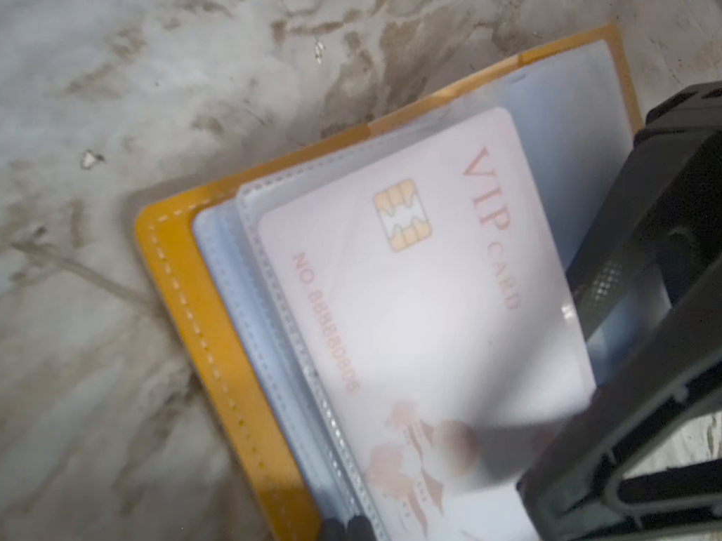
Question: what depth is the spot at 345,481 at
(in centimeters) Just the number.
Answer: 9.4

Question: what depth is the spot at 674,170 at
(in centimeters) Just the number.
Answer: 10.6

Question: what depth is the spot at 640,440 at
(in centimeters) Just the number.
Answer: 8.3

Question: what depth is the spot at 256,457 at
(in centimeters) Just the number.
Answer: 9.0

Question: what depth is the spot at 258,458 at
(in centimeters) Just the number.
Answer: 9.0

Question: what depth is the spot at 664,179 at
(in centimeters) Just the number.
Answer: 10.7

